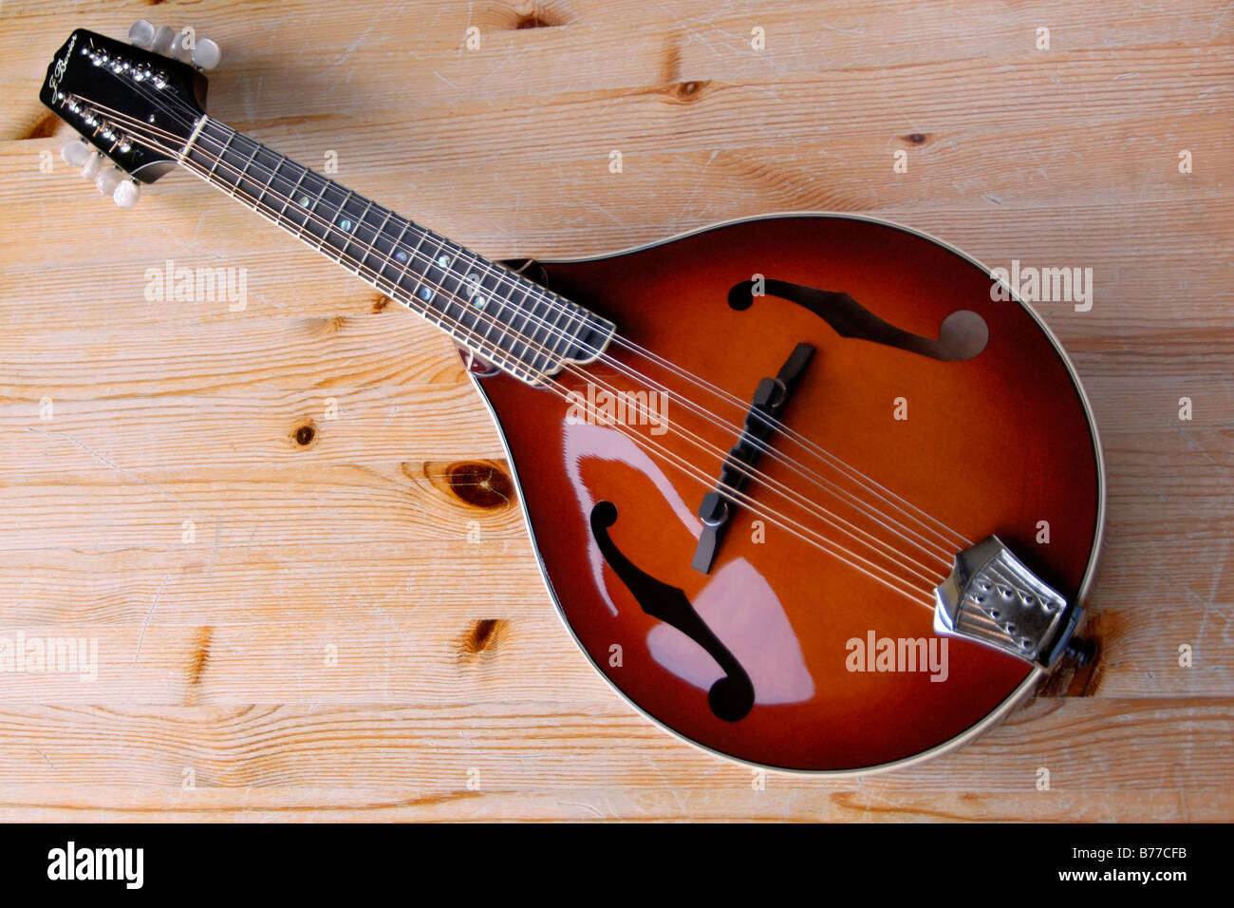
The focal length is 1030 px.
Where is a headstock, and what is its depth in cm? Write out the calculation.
Pixel: (130, 102)
Opposite edges: (85, 176), (172, 29)
Size in the image = √((172 - 85)² + (176 - 29)²) = 171 px
Physical size ≈ 10.5 cm
Depth = focal length · physical size / size in the image = 1030 · 10.5 / 171 = 63.2 cm
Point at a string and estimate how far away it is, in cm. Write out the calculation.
Pixel: (689, 406)
Opposite edges: (121, 115), (966, 541)
Size in the image = √((966 - 121)² + (541 - 115)²) = 946 px
Physical size ≈ 49.7 cm
Depth = focal length · physical size / size in the image = 1030 · 49.7 / 946 = 54.1 cm
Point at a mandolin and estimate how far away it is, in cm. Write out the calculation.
Pixel: (720, 438)
Opposite edges: (54, 60), (1091, 652)
Size in the image = √((1091 - 54)² + (652 - 60)²) = 1194 px
Physical size ≈ 65.0 cm
Depth = focal length · physical size / size in the image = 1030 · 65.0 / 1194 = 56.1 cm
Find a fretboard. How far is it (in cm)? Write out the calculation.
Pixel: (406, 259)
Opposite edges: (192, 141), (591, 360)
Size in the image = √((591 - 192)² + (360 - 141)²) = 455 px
Physical size ≈ 26.6 cm
Depth = focal length · physical size / size in the image = 1030 · 26.6 / 455 = 60.2 cm
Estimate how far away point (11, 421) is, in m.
0.717
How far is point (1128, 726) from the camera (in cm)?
61.0
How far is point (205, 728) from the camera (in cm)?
67.8
